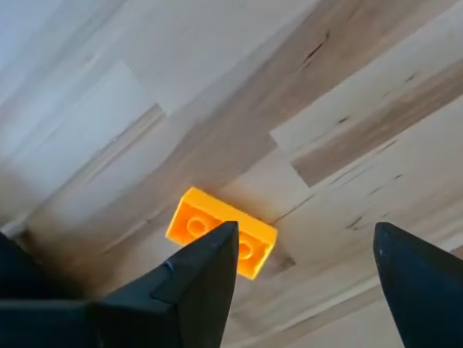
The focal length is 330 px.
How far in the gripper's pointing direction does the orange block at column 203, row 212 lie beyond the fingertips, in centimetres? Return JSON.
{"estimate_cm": 9.2}
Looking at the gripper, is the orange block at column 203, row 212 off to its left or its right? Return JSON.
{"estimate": "left"}
